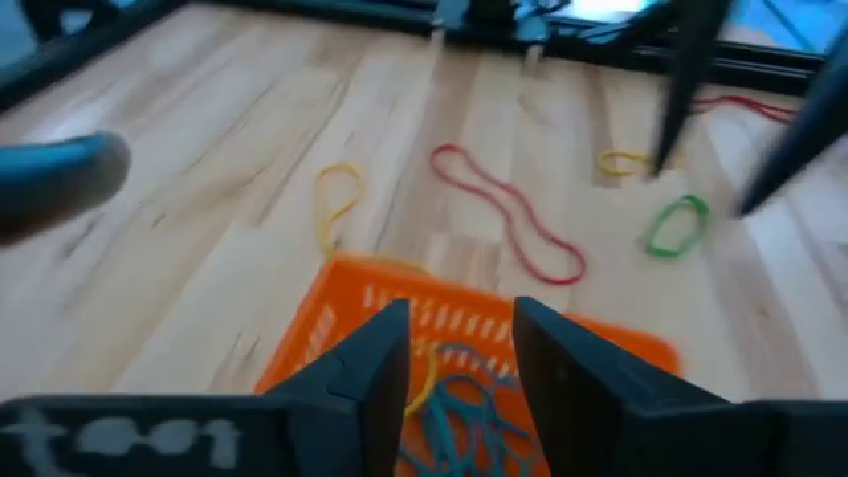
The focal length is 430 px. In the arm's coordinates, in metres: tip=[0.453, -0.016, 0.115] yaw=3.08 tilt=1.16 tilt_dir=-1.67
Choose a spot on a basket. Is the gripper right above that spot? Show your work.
Basket: pixel (345, 319)
Where the gripper would land: (428, 474)
Gap right in the picture: about -0.043 m
Gap up in the picture: about 0.059 m
Picture right, in the arm's axes = (cos(yaw), sin(yaw)) = (cos(3.08), sin(3.08)) = (-0.998, 0.062)
Picture up, in the arm's axes = (-sin(yaw), cos(yaw)) = (-0.062, -0.998)
Move = gap right * picture right + gap up * picture up = -0.043 * (-0.998, 0.062) + 0.059 * (-0.062, -0.998) = (0.039, -0.062) m
New position = tip + move = (0.453, -0.016) + (0.039, -0.062) = (0.492, -0.078) m
Length of the move = sqrt(0.039^2 + (-0.062)^2) = 0.073 m
Lined up (within 0.02 m)? 0.073 >= 0.02, so no
